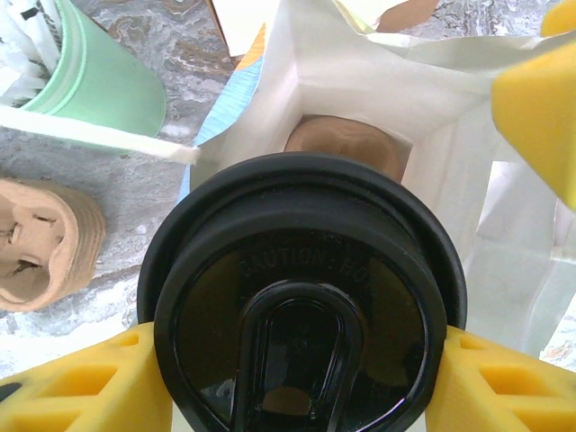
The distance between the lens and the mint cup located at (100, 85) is 273 mm.
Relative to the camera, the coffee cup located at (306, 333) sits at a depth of 81 mm.
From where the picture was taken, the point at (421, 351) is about 81 mm away.
